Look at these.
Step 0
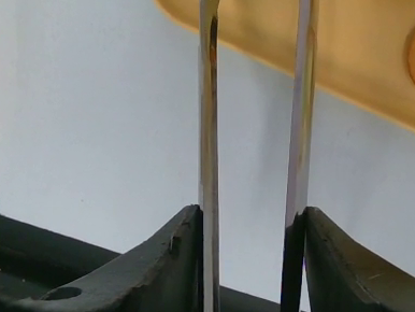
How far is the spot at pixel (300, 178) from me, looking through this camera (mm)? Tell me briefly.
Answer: Estimated at 232 millimeters.
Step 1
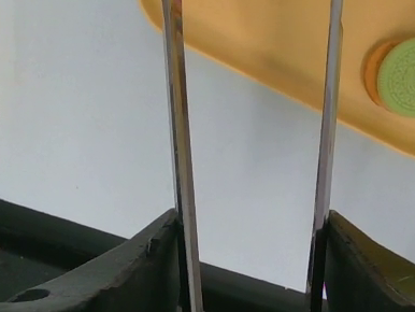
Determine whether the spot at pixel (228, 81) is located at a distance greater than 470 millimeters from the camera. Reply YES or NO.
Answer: NO
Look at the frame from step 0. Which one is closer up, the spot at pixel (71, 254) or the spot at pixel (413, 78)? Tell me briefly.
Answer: That's the spot at pixel (413, 78).
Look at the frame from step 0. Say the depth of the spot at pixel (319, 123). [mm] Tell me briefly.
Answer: The depth is 223 millimeters.
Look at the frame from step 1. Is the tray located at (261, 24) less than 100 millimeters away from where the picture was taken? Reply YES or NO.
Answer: NO
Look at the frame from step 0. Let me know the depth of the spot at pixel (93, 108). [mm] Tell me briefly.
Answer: Looks like 261 millimeters.
